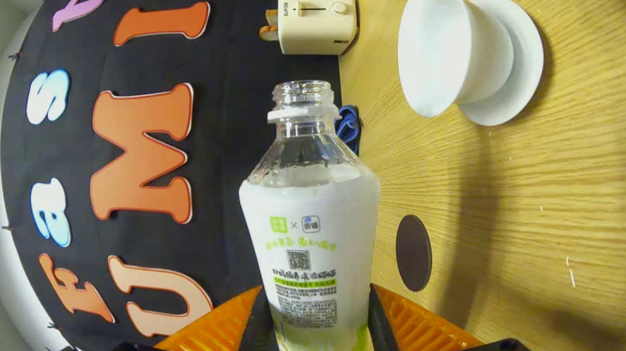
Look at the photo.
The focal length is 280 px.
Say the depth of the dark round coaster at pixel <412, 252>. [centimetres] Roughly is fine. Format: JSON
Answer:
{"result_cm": 28}
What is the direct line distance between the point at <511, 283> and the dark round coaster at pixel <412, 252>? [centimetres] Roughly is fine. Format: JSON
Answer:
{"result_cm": 16}
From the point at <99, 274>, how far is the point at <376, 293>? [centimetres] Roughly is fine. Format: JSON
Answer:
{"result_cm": 88}
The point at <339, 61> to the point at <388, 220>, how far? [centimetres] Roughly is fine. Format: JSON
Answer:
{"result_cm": 51}
